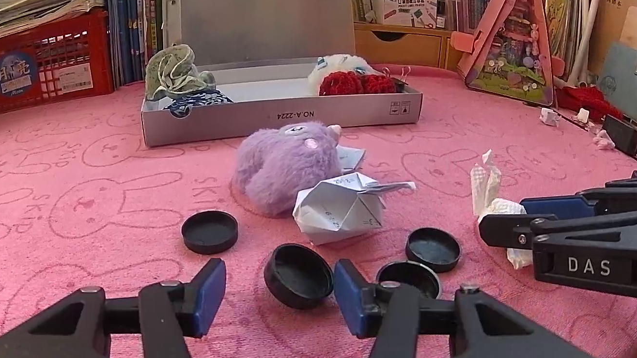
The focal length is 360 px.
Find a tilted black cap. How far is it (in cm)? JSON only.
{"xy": [298, 277], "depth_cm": 16.3}
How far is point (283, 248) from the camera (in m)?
0.168
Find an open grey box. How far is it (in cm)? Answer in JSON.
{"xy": [282, 116], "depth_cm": 34.8}
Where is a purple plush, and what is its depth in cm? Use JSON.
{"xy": [283, 166], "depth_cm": 22.0}
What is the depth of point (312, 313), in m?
0.163
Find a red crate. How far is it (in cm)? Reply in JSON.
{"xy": [23, 72], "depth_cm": 49.4}
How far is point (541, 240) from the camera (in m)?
0.122
